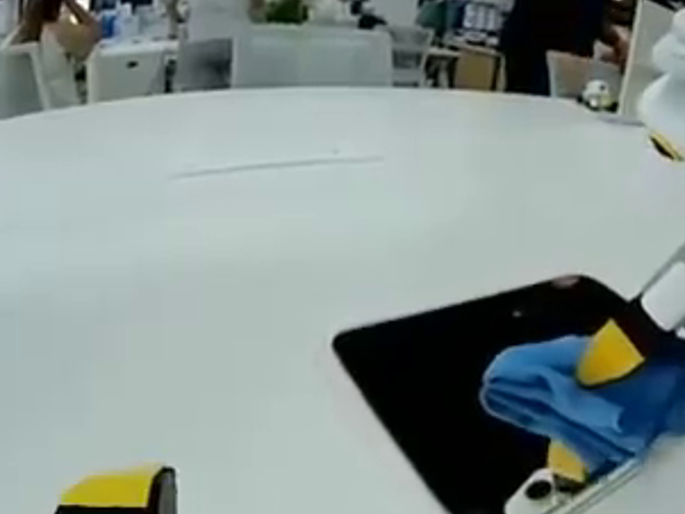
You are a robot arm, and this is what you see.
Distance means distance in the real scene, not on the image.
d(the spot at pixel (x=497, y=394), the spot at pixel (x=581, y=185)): 54.0 centimetres
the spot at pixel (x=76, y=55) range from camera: 167.0 centimetres
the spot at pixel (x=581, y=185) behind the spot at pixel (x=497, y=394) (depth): 42.3 centimetres
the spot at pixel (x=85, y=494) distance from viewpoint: 8.6 centimetres
